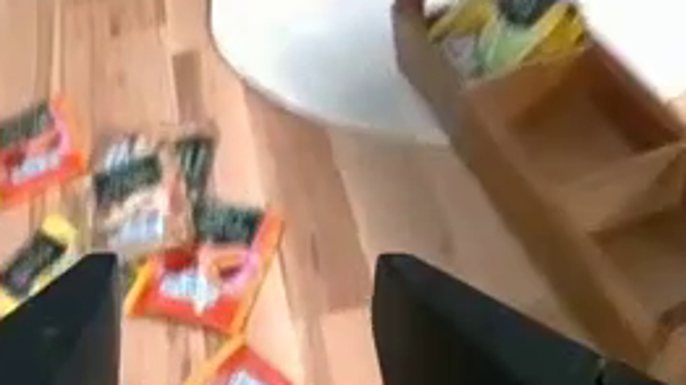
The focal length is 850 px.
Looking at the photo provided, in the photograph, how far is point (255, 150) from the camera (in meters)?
0.502

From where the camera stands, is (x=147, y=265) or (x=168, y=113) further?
(x=168, y=113)

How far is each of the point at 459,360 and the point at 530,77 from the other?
1.260 ft

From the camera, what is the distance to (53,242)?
47.2 cm

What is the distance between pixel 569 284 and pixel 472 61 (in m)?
0.134

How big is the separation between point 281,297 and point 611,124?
19.0 cm

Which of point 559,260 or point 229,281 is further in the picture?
point 229,281

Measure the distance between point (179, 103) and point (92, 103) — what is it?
6.3cm

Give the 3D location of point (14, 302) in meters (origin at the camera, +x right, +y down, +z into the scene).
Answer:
(-0.180, 0.061, 0.448)

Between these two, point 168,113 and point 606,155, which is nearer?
point 606,155

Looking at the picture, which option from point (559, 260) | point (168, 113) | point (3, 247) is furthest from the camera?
point (168, 113)

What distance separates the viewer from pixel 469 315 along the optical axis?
0.090m

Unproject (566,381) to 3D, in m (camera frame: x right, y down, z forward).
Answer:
(0.018, 0.015, 0.076)

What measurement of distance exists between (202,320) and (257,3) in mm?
259

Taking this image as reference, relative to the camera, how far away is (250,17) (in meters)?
0.584

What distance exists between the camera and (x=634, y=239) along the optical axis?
0.423 metres

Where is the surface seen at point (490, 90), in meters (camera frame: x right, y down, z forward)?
(0.072, -0.052, 0.449)

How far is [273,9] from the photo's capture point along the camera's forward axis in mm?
586

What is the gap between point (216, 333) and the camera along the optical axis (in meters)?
0.423

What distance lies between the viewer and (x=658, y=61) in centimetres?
50.3

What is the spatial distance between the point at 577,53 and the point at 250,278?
0.656 feet

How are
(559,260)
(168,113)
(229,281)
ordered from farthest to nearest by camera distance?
1. (168,113)
2. (229,281)
3. (559,260)

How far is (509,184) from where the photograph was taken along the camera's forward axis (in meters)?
0.424
